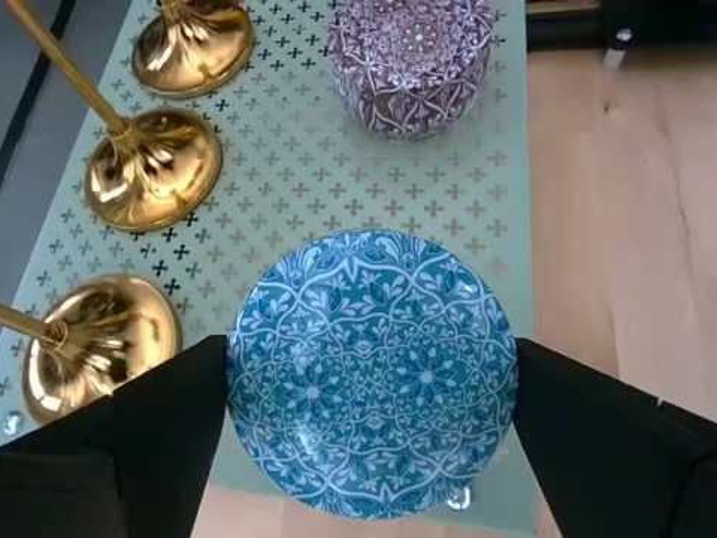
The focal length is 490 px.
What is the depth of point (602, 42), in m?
0.361
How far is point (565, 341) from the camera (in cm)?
29.0
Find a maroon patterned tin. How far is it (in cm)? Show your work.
Location: (414, 60)
Edges: (335, 69), (486, 69)
Apparent size = 486 - 335 = 151 px
Actual size ≈ 5.6 cm
Distance from the camera = focal length · actual size / apparent size = 490 · 5.6 / 151 = 18.2 cm
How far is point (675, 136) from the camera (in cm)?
32.7
